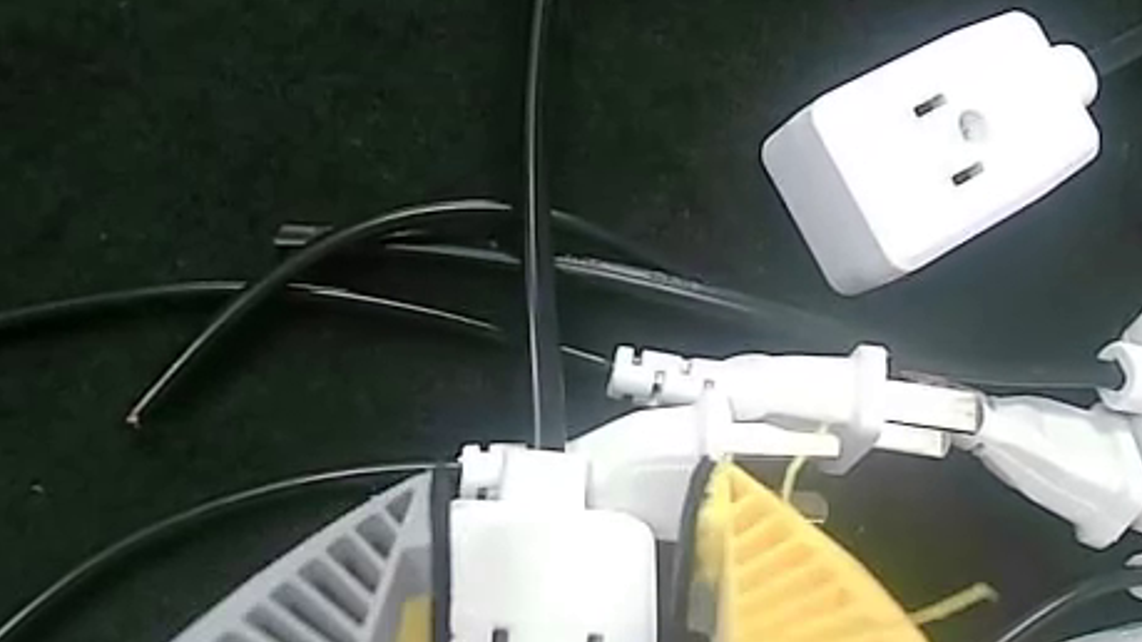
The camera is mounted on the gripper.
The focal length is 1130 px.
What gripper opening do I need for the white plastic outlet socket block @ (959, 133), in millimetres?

Just about 29 mm.

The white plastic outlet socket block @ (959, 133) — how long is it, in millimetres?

That's around 56 mm.

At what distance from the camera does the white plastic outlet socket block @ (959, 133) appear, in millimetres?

Depth: 175 mm.

